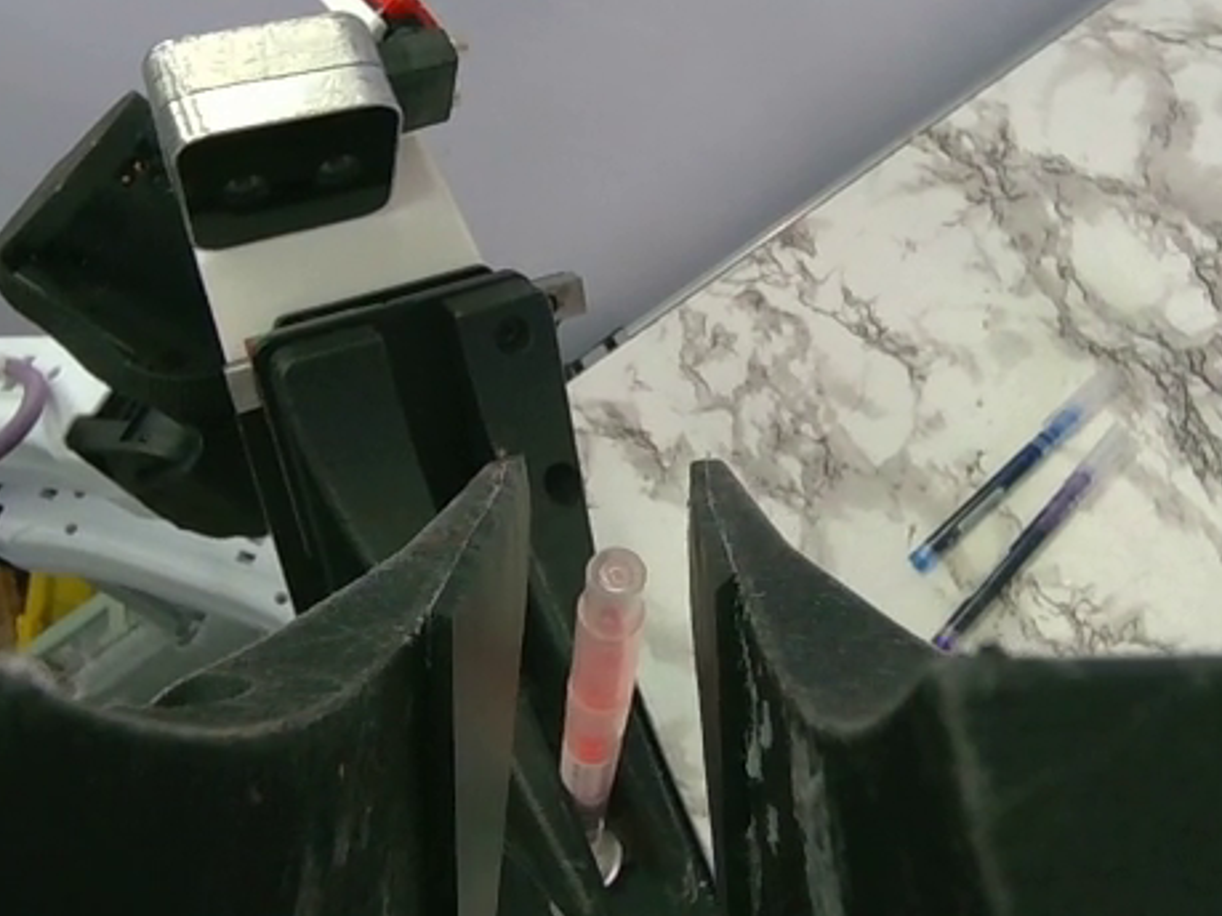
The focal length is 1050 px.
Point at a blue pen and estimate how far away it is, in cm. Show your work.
Position in the image: (1098, 392)
Edges: (912, 564), (1115, 376)
Span in pixels = sqrt((1115 - 912)^2 + (564 - 376)^2) = 277 px
Physical span ≈ 14.4 cm
Distance = focal length * physical span / span in pixels = 1050 * 14.4 / 277 = 54.6 cm
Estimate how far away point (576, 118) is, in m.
0.695
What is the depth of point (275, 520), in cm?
22.4
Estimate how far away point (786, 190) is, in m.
0.783
